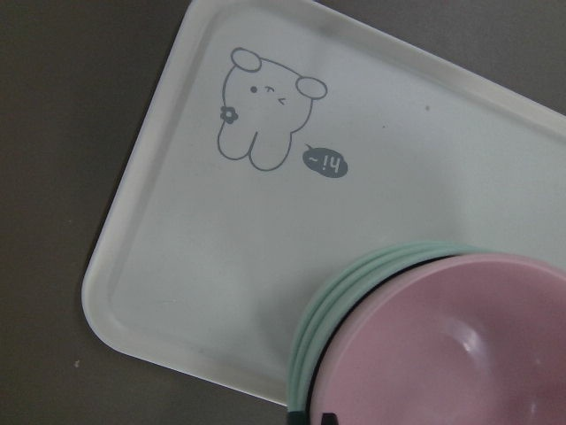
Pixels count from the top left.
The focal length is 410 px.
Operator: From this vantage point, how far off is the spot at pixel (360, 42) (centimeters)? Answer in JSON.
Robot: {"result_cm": 24.6}
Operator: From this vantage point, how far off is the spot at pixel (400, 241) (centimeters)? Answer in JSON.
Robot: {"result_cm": 25.5}
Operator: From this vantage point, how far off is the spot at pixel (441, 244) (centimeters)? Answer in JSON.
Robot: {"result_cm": 25.6}
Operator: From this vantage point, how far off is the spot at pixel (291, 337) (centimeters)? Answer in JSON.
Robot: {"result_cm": 24.9}
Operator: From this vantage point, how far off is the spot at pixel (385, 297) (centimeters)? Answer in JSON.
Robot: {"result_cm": 18.1}
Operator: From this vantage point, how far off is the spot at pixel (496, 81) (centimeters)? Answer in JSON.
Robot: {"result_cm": 25.9}
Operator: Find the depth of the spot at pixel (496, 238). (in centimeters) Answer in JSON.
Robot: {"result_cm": 26.2}
